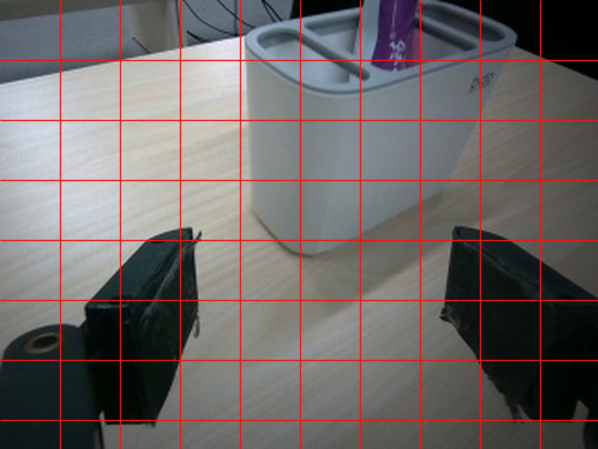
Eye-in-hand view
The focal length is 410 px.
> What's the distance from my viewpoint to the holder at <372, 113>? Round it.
roughly 18 centimetres
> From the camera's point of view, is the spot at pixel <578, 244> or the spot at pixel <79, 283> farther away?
the spot at pixel <578, 244>
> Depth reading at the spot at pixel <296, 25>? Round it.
roughly 21 centimetres
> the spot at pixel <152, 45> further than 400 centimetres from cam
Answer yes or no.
no
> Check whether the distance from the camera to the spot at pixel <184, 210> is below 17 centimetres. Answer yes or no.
no
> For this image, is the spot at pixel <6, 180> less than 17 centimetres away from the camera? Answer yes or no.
no
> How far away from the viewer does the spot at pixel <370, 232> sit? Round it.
roughly 27 centimetres
